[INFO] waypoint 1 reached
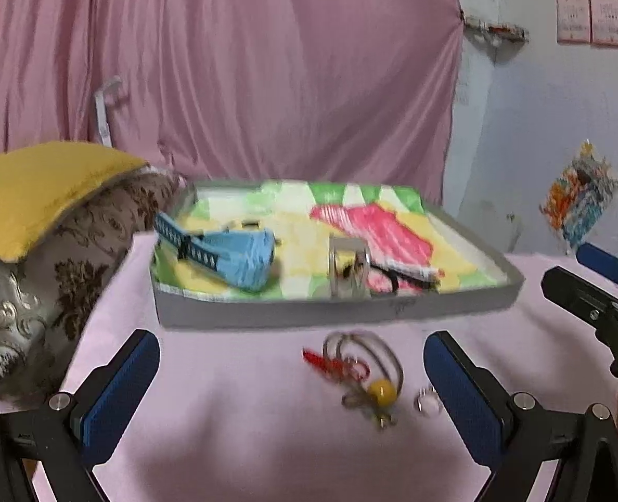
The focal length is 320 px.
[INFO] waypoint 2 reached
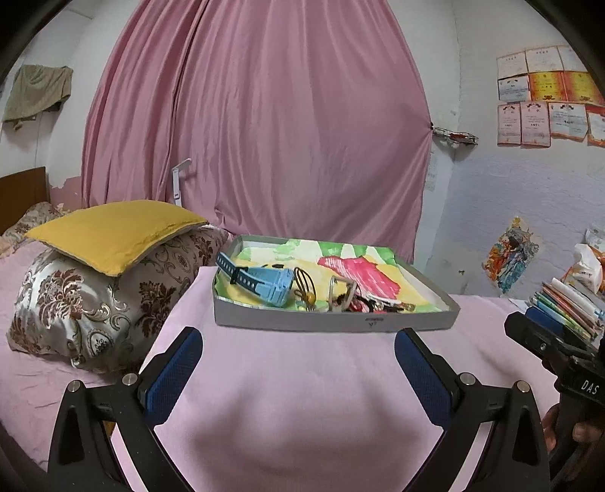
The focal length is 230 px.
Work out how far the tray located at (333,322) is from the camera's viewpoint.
~0.250 metres
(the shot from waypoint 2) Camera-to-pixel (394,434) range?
~0.141 metres
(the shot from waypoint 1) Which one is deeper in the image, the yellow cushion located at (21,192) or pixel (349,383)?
the yellow cushion located at (21,192)
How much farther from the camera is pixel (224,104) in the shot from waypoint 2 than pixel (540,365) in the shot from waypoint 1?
0.843 metres
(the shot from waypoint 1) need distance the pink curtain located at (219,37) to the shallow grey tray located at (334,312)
~1.231 metres
